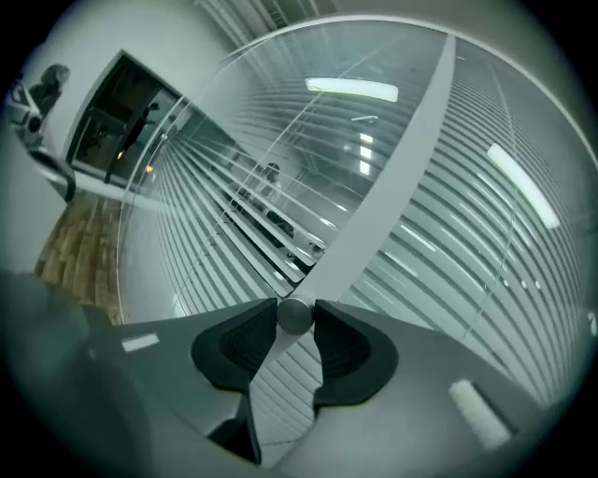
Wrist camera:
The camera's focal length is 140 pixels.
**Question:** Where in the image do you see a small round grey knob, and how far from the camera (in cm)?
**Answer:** (294, 316), 10 centimetres

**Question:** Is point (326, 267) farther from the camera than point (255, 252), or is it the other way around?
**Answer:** Point (255, 252), I'd say.

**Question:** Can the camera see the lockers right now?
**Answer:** no

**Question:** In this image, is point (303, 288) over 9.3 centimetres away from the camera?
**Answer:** yes

